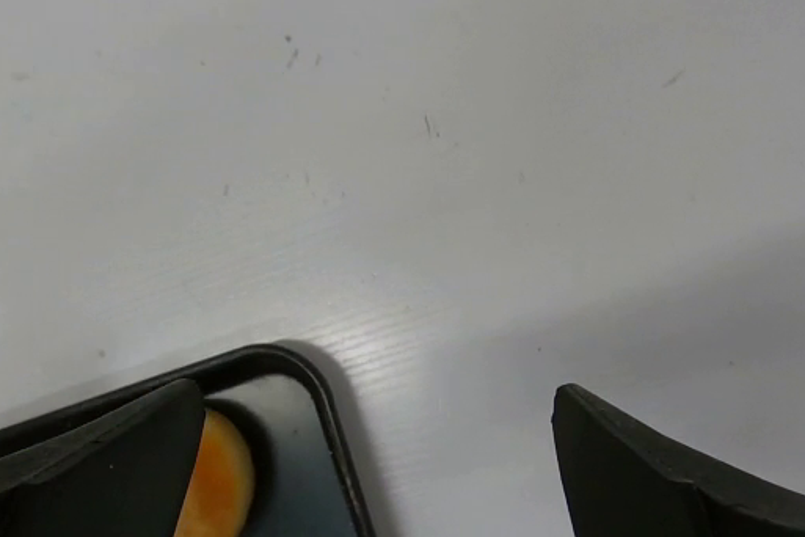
Prompt: left or right to line up w/ the round orange bun at pixel column 222, row 484?
Response: left

Prompt: How much does the wrist need to advance for the fingertips to be even with the round orange bun at pixel column 222, row 484? (in cm) Number only.
Response: 5.1

